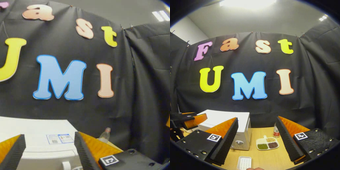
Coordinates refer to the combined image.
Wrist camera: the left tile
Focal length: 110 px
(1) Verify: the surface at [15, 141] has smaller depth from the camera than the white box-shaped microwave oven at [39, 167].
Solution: yes
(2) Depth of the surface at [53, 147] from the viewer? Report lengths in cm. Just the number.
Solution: 25.6
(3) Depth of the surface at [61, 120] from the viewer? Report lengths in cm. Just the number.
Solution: 50.5
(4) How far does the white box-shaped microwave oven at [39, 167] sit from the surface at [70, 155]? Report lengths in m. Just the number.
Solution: 0.099
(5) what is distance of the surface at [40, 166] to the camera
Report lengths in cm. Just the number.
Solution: 19.2
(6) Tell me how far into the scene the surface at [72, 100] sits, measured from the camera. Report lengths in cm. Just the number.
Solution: 71.5
